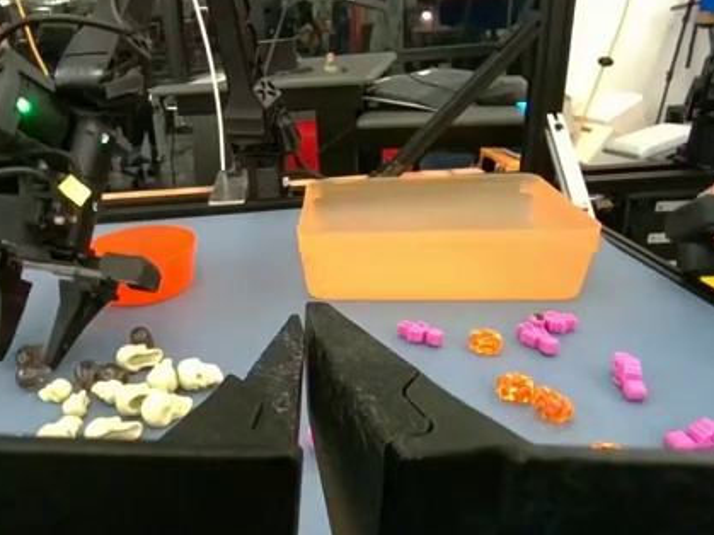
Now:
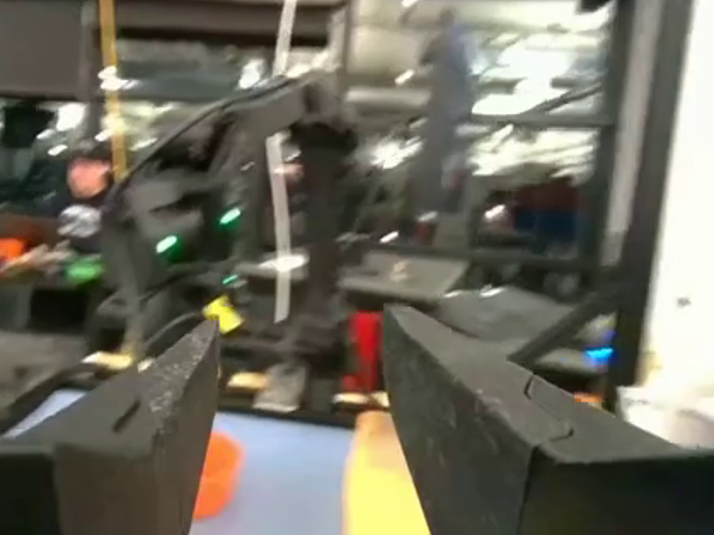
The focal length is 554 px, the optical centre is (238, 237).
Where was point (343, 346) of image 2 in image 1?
[278, 133]
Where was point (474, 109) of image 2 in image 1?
out of view
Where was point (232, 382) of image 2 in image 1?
[185, 192]
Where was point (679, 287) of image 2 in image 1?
[599, 47]
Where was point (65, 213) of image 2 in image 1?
out of view
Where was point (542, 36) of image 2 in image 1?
out of view
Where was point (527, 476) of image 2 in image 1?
on the gripper
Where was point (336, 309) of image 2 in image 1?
[267, 93]
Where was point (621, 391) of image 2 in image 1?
[544, 122]
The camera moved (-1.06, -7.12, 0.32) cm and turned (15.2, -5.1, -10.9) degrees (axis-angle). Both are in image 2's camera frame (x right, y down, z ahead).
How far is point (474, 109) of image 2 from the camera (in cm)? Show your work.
Match in image 1: out of view, so can't triangulate
Depth ≈ 289.2 cm
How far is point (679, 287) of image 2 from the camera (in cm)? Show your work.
Match in image 1: (599, 47)
Lens distortion: small
Without the rotation = (599, 47) rotated by (-15.2, 5.1, 10.9) degrees = (674, 270)
Disparity in y = 270 - 287 = -17 px
Pixels from centre = 270 - 237 = 33 px
Depth = (focal length × move down - pixels from centre × move ahead) / disparity = (554 × (-7.12) - 33 × 0.32) / (-17) = (-3944.48 - 10.56) / (-17) = -3955.04 / (-17) = 232.6 cm
